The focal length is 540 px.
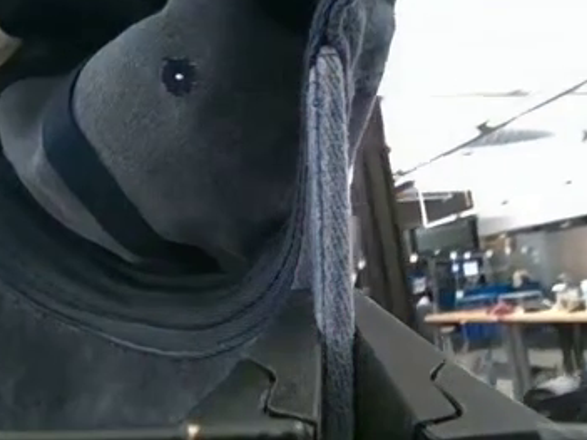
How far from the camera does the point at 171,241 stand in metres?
0.156

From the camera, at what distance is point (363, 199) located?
0.522 meters

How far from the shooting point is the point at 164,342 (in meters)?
0.150

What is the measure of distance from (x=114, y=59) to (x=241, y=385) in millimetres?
111

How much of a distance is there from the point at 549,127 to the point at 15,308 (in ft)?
17.962

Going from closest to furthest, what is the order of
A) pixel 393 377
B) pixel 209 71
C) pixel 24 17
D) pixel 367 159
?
pixel 393 377 < pixel 209 71 < pixel 24 17 < pixel 367 159

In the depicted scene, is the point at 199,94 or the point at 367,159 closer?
the point at 199,94

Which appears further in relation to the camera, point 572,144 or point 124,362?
point 572,144

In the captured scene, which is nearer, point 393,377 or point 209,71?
point 393,377

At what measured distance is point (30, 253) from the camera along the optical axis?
165mm

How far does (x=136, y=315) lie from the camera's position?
0.511ft

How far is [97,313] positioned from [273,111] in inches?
3.08

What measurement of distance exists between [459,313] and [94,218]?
17.316 feet

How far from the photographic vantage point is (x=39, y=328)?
160 mm

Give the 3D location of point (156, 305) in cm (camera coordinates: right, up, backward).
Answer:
(-4.0, -2.5, -15.6)

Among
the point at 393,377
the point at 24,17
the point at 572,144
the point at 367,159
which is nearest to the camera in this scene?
the point at 393,377

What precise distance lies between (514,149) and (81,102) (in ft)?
17.765

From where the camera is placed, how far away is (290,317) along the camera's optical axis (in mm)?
91

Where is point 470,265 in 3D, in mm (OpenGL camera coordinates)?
(1637, -418, -5090)

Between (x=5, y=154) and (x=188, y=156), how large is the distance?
0.071 meters

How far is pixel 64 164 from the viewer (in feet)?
0.503

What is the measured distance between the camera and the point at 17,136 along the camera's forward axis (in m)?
0.171

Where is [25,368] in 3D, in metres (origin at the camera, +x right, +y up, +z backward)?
(-0.080, -0.045, -0.159)
